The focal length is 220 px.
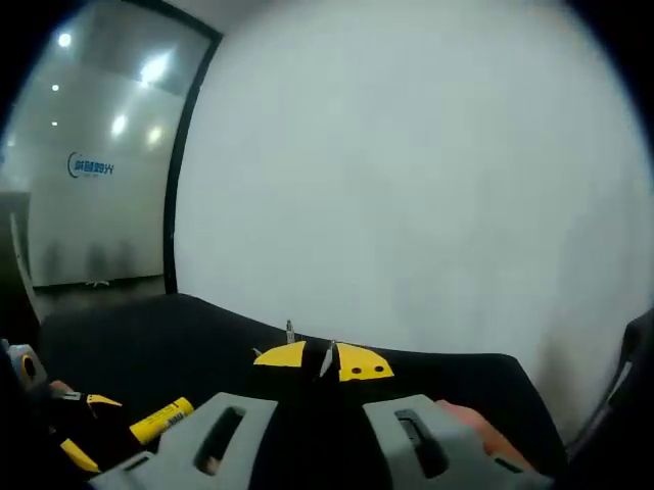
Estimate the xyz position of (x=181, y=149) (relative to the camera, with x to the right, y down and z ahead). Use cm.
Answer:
(-68.3, -45.0, 78.5)

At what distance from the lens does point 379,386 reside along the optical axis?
0.215ft

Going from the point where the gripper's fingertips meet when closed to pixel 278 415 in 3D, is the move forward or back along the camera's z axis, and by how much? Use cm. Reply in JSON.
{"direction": "back", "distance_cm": 7.9}

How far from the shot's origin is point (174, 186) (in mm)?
788

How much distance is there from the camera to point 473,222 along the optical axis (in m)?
0.373

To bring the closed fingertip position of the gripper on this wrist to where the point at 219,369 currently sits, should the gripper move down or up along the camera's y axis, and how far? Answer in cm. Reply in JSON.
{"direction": "down", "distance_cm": 18.7}

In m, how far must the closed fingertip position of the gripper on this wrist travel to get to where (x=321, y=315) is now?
0.413

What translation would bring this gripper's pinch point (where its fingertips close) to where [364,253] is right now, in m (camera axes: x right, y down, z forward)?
(0.074, -0.035, 0.346)

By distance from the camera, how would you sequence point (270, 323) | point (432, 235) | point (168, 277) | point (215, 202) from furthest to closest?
point (168, 277) → point (215, 202) → point (270, 323) → point (432, 235)

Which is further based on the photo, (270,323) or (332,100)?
(270,323)

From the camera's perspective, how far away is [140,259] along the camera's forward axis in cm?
68.0

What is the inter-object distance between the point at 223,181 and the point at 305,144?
1.062 ft

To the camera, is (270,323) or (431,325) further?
(270,323)

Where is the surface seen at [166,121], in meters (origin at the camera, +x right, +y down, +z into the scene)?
(-0.762, -0.587, 0.695)

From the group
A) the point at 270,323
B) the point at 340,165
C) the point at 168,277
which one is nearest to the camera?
the point at 340,165

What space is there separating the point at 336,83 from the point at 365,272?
1.704ft

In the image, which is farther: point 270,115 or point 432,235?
point 270,115

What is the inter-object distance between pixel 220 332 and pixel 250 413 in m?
0.550

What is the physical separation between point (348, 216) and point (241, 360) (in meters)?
0.394

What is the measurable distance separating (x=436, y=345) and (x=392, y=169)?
0.409 meters

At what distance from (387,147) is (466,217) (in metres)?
0.233

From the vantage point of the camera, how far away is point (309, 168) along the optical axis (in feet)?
1.717

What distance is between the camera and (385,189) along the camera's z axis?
0.450 meters

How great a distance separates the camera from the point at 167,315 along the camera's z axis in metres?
0.528

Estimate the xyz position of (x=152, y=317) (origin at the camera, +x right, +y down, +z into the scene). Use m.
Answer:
(-0.536, 0.228, 0.482)

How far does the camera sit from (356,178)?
0.476 m

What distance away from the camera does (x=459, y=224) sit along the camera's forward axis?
1.269 ft
